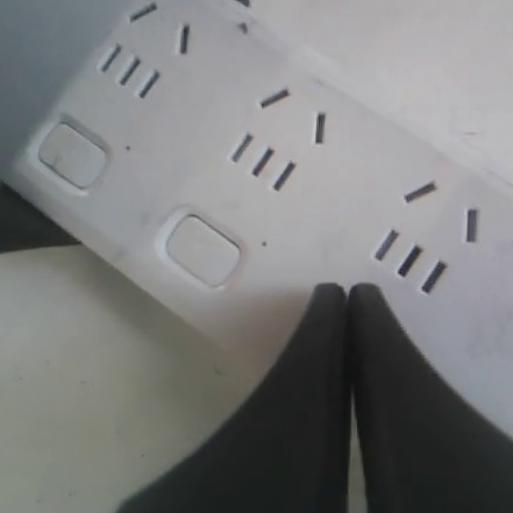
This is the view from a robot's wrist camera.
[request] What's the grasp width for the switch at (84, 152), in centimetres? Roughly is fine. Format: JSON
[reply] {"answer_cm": 1}
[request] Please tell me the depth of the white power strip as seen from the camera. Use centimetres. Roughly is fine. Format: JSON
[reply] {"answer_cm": 14}
